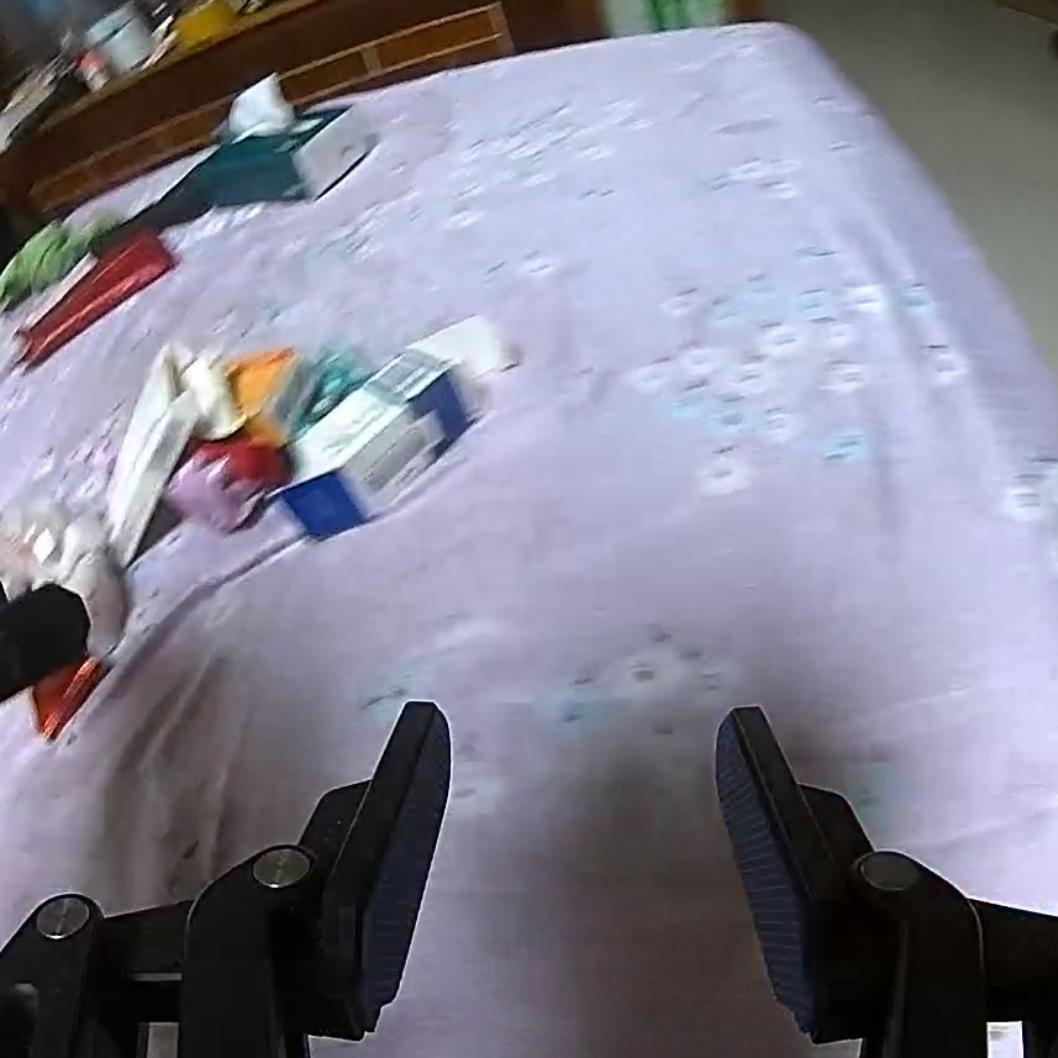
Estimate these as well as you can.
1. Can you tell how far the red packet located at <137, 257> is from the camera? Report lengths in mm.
Roughly 560 mm.
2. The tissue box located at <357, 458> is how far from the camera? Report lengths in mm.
Roughly 308 mm.
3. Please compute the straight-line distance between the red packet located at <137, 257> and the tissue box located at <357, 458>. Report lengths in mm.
Roughly 444 mm.
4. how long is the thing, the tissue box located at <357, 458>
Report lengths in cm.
Roughly 6.9 cm.
